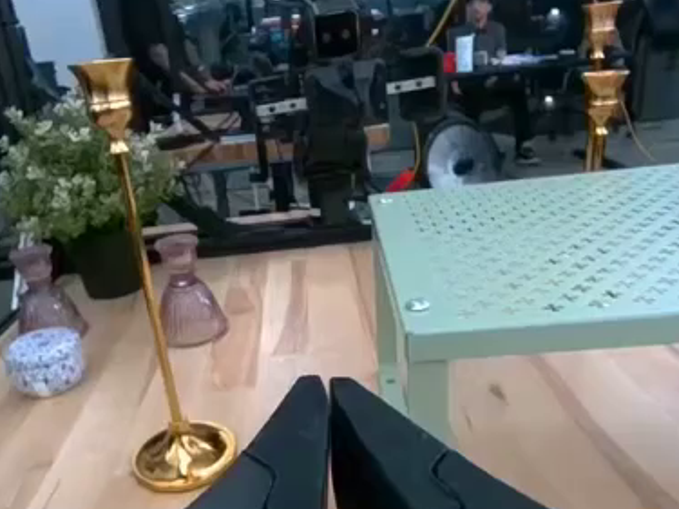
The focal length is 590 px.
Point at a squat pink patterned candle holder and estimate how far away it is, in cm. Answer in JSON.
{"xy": [194, 317], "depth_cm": 53.9}
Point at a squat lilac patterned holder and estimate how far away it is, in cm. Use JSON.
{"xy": [44, 354], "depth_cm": 46.5}
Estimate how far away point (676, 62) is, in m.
3.802
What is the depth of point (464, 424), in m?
0.380
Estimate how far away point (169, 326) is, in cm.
54.1
